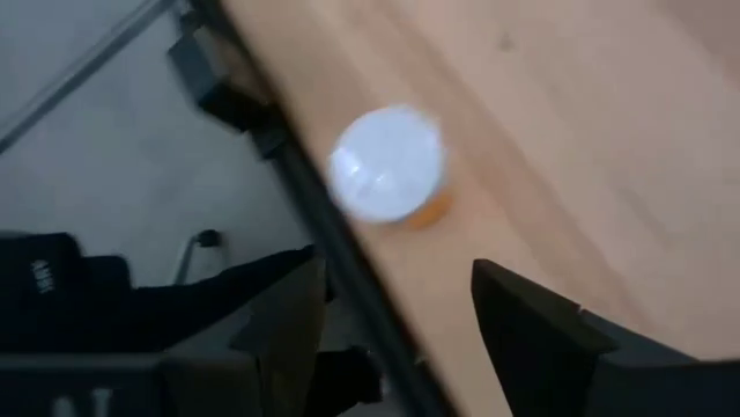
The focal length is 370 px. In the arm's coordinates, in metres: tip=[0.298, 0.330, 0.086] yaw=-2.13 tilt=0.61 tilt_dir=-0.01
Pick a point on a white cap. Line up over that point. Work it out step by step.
White cap: at (386, 160)
Spot straight below the gripper: (449, 270)
Error right in the picture ~ -0.012 m
Error up in the picture ~ 0.042 m
Picture right, in the arm's axes = (cos(yaw), sin(yaw)) = (cos(-2.13), sin(-2.13)) = (-0.531, -0.848)
Picture up, in the arm's axes = (-sin(yaw), cos(yaw)) = (0.848, -0.531)
Move = error right * picture right + error up * picture up = -0.012 * (-0.531, -0.848) + 0.042 * (0.848, -0.531) = (0.042, -0.012) m
Goal = tip + move = (0.298, 0.330) + (0.042, -0.012) = (0.340, 0.318) m
Length of the move = sqrt(0.042**2 + (-0.012)**2) = 0.044 m
Already lined up (within 0.02 m)? 0.044 >= 0.02, so no
